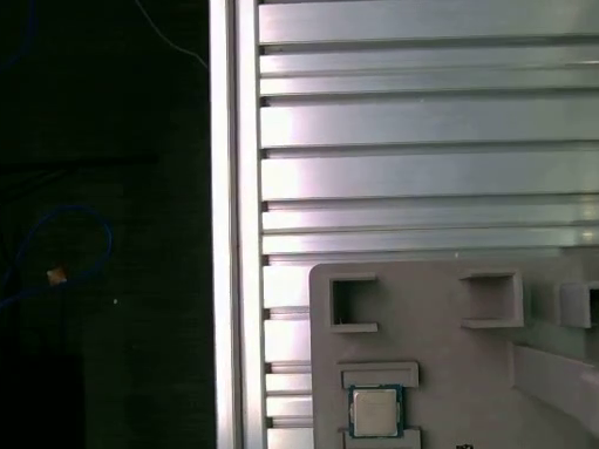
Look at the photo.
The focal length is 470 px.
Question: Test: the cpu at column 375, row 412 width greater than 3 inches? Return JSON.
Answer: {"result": false}

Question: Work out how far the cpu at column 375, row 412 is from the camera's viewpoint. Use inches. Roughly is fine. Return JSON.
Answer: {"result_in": 13}

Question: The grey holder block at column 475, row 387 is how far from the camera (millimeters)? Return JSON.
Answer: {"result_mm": 332}

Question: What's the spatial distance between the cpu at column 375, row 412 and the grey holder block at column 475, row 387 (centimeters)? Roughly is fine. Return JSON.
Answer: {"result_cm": 7}

